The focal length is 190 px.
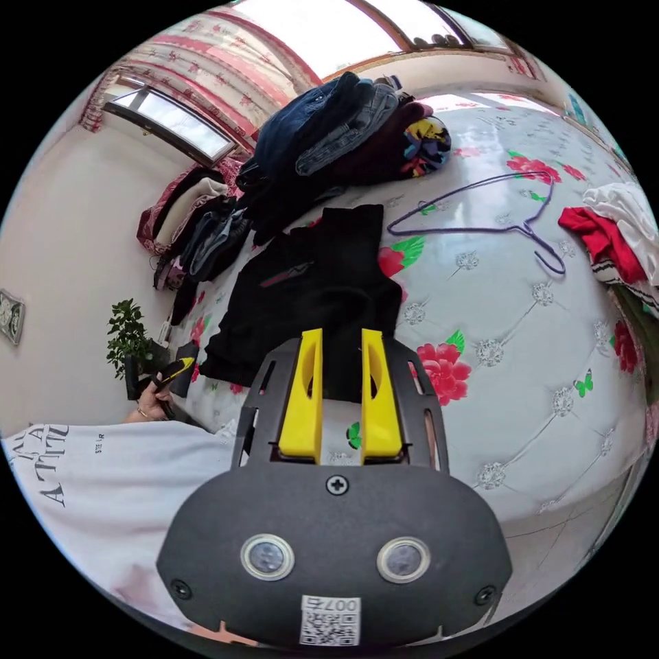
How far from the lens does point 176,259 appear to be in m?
1.036

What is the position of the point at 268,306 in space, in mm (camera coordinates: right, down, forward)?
(-157, -71, 468)

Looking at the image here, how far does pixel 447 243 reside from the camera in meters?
0.264

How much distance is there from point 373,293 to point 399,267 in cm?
7.1

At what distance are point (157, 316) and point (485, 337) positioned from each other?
1.870 meters

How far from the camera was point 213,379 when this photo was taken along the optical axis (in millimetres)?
529

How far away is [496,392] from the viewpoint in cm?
16.9

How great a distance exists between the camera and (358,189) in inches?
18.18

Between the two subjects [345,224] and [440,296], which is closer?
[440,296]

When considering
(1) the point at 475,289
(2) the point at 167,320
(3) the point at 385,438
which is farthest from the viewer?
(2) the point at 167,320

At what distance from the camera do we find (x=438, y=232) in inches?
11.01

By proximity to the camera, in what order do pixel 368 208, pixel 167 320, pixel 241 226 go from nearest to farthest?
pixel 368 208 → pixel 241 226 → pixel 167 320

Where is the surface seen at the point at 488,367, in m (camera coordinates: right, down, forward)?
(0.191, 0.040, 0.184)

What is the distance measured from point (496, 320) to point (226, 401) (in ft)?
1.914

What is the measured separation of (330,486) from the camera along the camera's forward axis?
4.5 cm

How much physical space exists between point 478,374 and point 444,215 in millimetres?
288

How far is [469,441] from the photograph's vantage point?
0.167 metres

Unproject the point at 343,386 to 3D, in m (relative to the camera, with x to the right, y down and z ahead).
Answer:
(0.020, 0.075, 0.270)

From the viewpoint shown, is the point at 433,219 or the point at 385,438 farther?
the point at 433,219

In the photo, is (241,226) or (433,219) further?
(241,226)

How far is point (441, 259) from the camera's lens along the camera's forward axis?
263mm

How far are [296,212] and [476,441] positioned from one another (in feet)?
2.359

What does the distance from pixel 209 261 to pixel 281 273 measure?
0.538m
